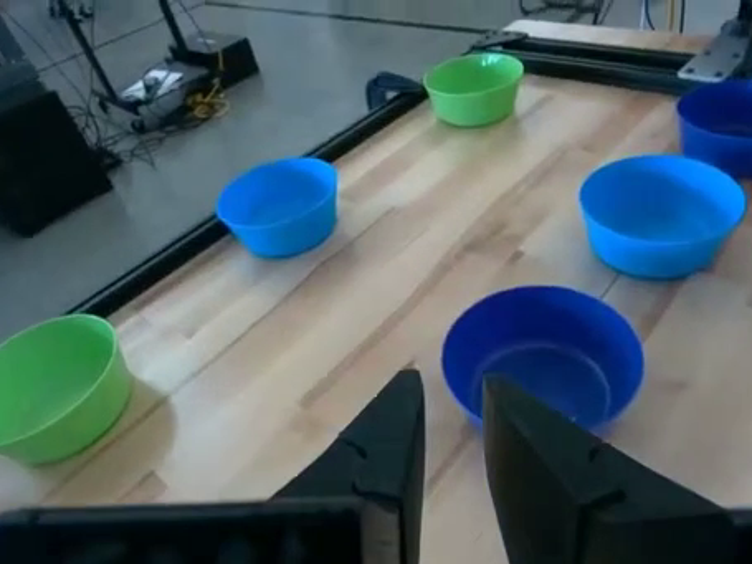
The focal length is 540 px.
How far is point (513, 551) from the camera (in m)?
0.08
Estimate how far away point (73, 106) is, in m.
2.99
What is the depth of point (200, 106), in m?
2.99
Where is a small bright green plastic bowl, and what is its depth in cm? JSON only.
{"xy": [37, 402], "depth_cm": 41.7}
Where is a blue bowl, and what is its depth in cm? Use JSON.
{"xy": [276, 207], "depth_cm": 56.9}
